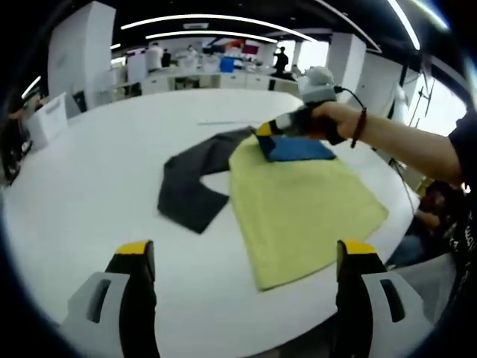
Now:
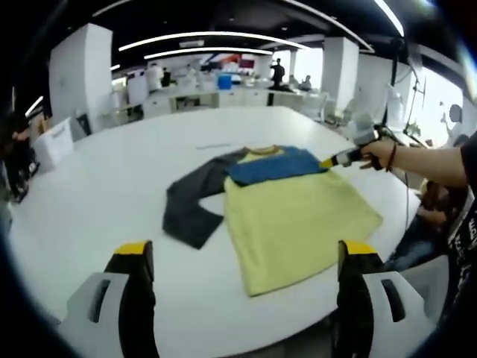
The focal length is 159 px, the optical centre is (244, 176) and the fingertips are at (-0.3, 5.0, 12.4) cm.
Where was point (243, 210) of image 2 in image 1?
[250, 193]
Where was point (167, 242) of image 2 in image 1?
[164, 224]
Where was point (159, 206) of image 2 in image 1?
[154, 183]
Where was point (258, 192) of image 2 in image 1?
[265, 173]
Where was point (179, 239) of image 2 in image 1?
[178, 222]
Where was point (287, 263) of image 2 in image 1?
[298, 253]
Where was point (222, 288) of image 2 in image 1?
[228, 281]
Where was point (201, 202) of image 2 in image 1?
[203, 180]
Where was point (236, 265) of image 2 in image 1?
[244, 253]
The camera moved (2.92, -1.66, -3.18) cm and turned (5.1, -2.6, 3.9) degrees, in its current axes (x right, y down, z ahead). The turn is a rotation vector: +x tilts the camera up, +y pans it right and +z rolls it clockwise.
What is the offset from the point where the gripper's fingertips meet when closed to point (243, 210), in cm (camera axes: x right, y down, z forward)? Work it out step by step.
Match in image 1: (250, 193)
Lens distortion: small
With the camera's turn undone = (250, 193) rotated by (-5.1, 2.6, -3.9) degrees = (259, 207)
Disparity in x = 259 − 243 = 16 px
Pixels from centre = 259 − 244 = 15 px
Depth = (focal length × move right − pixels from centre × move ahead) ÷ disparity = (159 × 2.92 − 15 × (-3.18)) ÷ 16 = (464.28 − (-47.7)) ÷ 16 = 511.98 ÷ 16 = 32.0 cm
Right of the camera ≈ -0.2 cm
Down from the camera ≈ 7.2 cm
Offset = (right, down, depth) − fingertips = (-0.2, 7.2, 32.0) − (-0.3, 5.0, 12.4) = (0.1, 2.2, 19.6) cm
Between the fingers? no
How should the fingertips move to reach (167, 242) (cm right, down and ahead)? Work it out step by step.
Match in image 1: (164, 224)
Lens distortion: too large to triangulate
Depth ≈ 24.7 cm
Right of the camera ≈ -14.1 cm
Down from the camera ≈ 12.0 cm
Offset = (right, down, depth) − fingertips = (-14.1, 12.0, 24.7) − (-0.3, 5.0, 12.4) = (-13.8, 7.0, 12.3) cm
Between the fingers? no
